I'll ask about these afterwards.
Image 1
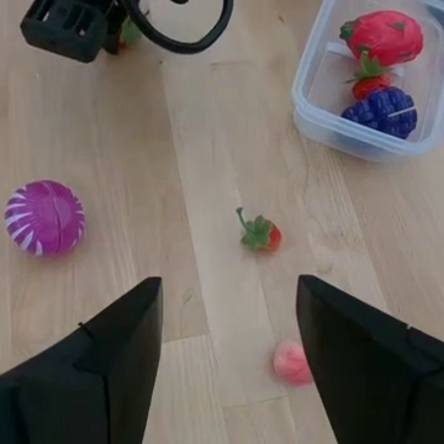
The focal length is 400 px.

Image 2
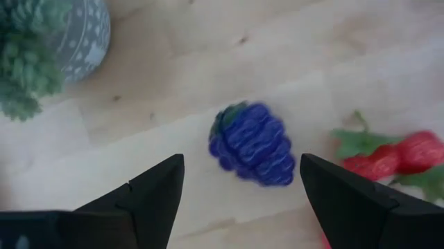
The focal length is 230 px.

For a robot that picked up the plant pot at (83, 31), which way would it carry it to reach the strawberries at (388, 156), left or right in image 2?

right

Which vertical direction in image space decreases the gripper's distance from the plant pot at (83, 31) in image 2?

up

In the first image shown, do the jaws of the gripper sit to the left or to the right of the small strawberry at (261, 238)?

left

